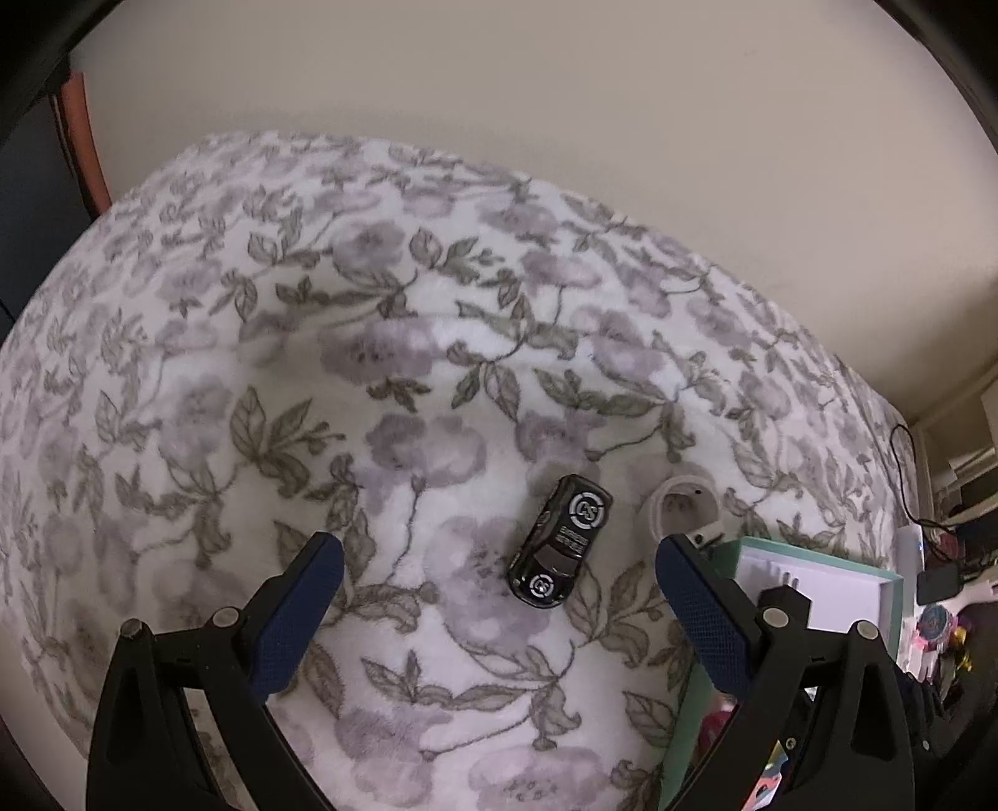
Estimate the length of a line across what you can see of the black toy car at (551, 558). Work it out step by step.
Physical size ≈ 6.8 cm
Edges: (526, 602), (594, 484)
Apparent size = √((594 − 526)² + (602 − 484)²) = 136 px
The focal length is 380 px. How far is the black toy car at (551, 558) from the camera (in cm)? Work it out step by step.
Distance = focal length × physical size ÷ apparent size = 380 × 6.8 ÷ 136 = 19.0 cm
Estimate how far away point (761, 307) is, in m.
0.334
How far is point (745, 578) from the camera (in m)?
0.204
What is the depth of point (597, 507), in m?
0.185
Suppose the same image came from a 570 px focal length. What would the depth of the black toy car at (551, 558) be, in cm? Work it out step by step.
Distance = focal length × physical size ÷ apparent size = 570 × 6.8 ÷ 136 = 28.5 cm
